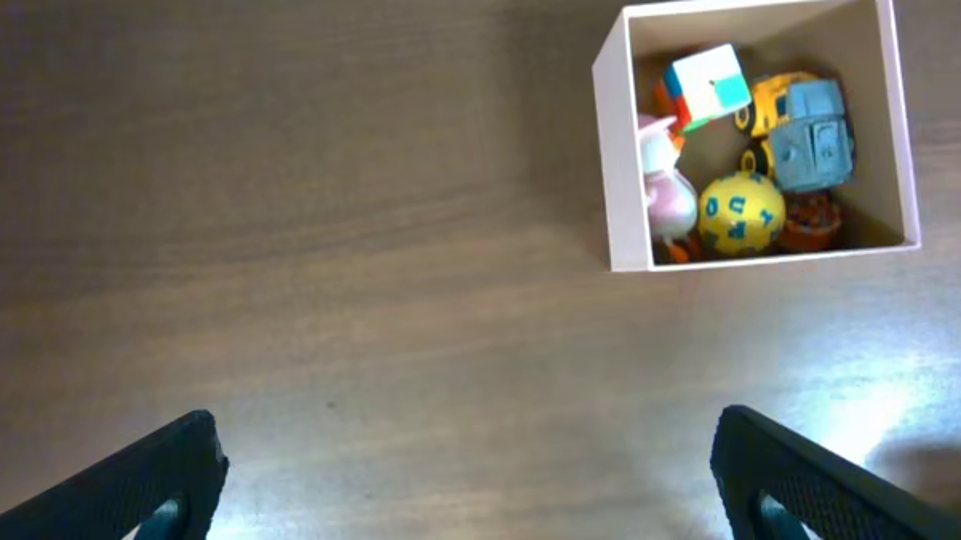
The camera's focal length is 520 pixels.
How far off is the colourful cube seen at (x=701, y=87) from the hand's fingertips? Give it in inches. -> 15.7in, roughly.
